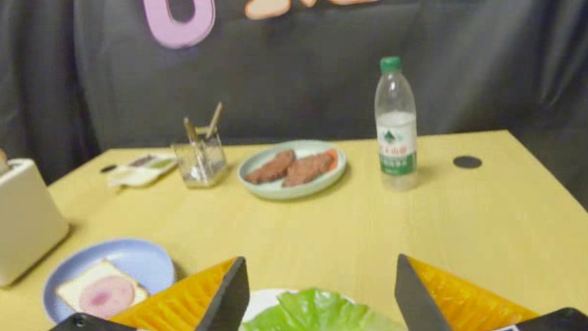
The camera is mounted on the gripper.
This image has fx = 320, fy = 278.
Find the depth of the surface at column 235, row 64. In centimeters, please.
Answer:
86.7 cm.
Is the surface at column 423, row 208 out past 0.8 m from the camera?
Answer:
No.
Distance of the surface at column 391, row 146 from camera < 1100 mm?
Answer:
Yes.
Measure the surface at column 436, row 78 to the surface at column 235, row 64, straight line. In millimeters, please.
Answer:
558 mm.
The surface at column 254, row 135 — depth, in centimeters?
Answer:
96.0 cm.
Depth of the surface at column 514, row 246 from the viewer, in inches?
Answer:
13.0 in.
